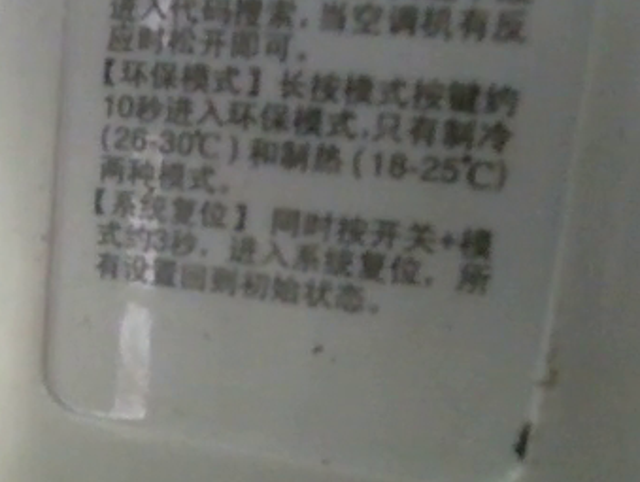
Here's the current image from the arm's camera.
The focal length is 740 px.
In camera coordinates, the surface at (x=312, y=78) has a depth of 5.3 cm.
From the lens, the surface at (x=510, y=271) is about 5.3 cm away.
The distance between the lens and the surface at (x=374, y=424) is 5.4 cm.
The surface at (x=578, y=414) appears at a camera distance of 5.4 cm.
